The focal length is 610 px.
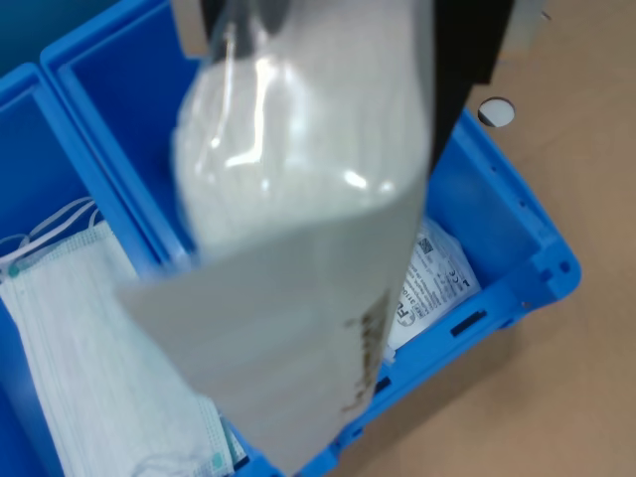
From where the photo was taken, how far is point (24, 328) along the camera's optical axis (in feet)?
1.233

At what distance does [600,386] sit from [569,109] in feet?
0.614

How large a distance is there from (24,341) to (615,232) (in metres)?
0.365

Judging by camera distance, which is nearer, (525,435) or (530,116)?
(525,435)

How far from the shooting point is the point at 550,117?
42.2cm

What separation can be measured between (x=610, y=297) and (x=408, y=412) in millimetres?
137

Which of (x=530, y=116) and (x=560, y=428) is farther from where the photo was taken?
(x=530, y=116)

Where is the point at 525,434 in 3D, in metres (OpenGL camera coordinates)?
(0.113, -0.109, -0.341)

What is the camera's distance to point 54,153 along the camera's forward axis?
34.9cm

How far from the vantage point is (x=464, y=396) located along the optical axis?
35.6 cm

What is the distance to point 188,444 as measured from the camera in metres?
0.341

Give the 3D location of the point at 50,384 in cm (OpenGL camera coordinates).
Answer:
(-15.8, -8.6, -36.2)

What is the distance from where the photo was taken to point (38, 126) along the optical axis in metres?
0.324

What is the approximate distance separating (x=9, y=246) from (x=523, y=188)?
31.1 centimetres

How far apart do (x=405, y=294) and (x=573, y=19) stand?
0.874 feet

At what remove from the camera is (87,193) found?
39.5 centimetres

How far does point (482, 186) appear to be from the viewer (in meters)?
0.282

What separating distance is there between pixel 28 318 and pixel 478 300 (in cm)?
26.6

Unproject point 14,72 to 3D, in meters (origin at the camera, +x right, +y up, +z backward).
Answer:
(-0.147, 0.080, -0.298)

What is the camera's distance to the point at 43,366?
36.6 cm
